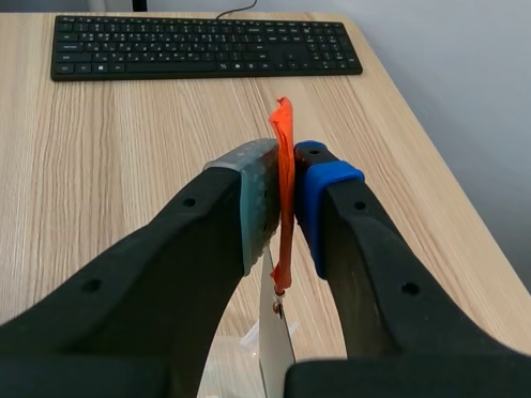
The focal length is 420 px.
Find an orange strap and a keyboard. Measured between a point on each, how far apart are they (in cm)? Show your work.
Orange strap: pixel (286, 156), depth ≈ 11.7 cm
Keyboard: pixel (93, 47), depth ≈ 53.3 cm
Offset across the image ≈ 31.6 cm
Depth offset = 53.3 - 11.7 = 41.6 cm
Distance = √(offset across the image² + depth offset²) = √(31.6² + 41.6²) = 52.2 cm
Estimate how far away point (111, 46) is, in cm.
54.1
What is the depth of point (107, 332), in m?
0.058
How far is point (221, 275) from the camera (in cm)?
9.4
